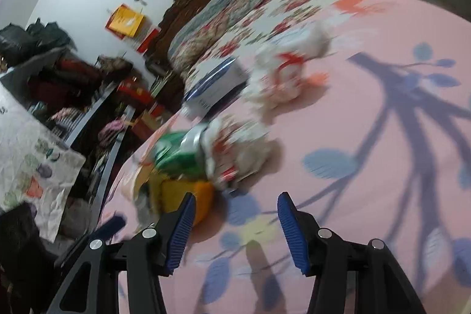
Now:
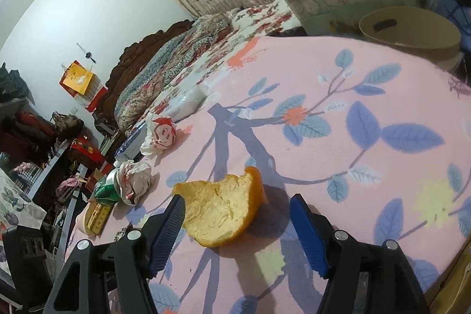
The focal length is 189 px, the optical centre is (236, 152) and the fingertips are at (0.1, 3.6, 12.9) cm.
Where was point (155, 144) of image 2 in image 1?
[272, 93]
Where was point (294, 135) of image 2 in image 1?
out of view
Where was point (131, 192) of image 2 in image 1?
[233, 170]
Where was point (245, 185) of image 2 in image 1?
out of view
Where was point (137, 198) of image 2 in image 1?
[240, 179]
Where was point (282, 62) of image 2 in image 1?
[438, 32]
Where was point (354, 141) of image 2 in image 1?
out of view
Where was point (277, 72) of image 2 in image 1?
[439, 42]
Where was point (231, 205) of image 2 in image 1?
out of view
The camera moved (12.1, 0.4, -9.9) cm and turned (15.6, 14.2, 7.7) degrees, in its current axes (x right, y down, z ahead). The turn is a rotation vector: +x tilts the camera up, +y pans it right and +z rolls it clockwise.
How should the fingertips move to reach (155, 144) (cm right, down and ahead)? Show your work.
In image 1: (272, 93)
Lens distortion: too large to triangulate
Estimated depth ≈ 29.9 cm
Right of the camera ≈ -13.7 cm
Down from the camera ≈ -1.3 cm
From the fingertips = (right, down, depth) - fingertips = (-13.7, -1.3, 29.9) - (0.1, 3.6, 12.9) = (-13.8, -4.9, 17.0) cm
Between the fingers? no
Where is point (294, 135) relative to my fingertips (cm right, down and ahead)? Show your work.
In image 1: out of view, so can't triangulate
Estimated depth ≈ 16.6 cm
Right of the camera ≈ 5.3 cm
Down from the camera ≈ -1.6 cm
From the fingertips = (right, down, depth) - fingertips = (5.3, -1.6, 16.6) - (0.1, 3.6, 12.9) = (5.2, -5.2, 3.7) cm
Between the fingers? no
